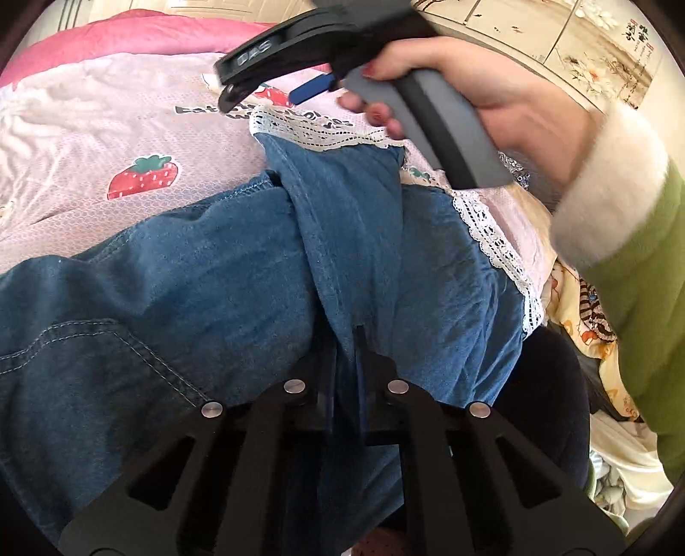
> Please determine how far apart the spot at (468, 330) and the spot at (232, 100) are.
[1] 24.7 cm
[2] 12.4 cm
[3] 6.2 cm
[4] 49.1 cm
1
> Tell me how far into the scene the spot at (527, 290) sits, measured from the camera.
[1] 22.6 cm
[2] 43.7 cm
1
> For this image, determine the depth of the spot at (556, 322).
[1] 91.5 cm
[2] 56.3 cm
2
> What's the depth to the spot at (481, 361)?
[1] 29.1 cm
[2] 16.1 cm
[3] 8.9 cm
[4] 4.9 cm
2
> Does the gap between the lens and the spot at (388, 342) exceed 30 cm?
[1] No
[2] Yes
1
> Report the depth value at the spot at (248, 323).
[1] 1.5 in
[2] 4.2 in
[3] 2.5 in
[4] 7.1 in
2
